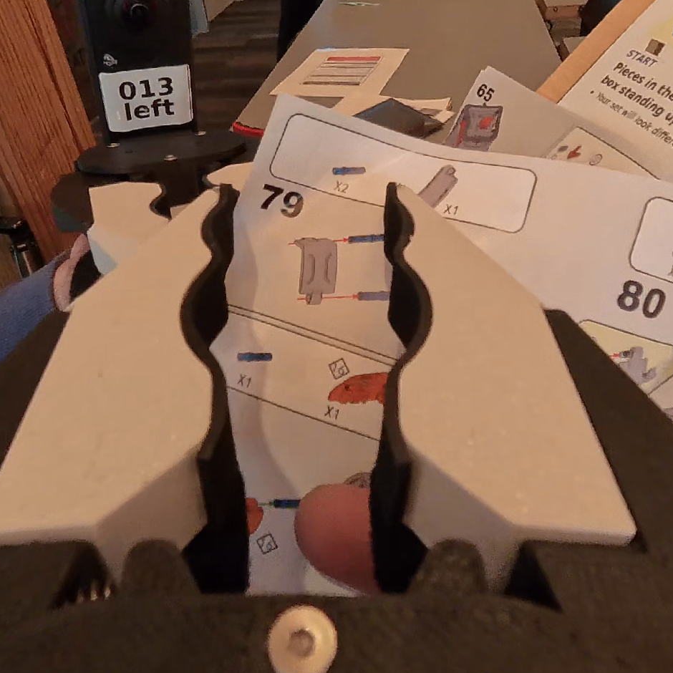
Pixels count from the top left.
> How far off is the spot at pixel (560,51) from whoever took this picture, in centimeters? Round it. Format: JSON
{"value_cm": 112}
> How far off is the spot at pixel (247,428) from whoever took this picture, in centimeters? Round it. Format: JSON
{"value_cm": 14}
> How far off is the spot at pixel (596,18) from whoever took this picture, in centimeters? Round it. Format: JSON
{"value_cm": 122}
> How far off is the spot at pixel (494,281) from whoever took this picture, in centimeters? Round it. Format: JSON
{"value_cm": 10}
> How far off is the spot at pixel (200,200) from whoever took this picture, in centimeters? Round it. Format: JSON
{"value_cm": 12}
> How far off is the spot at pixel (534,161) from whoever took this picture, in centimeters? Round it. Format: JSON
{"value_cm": 15}
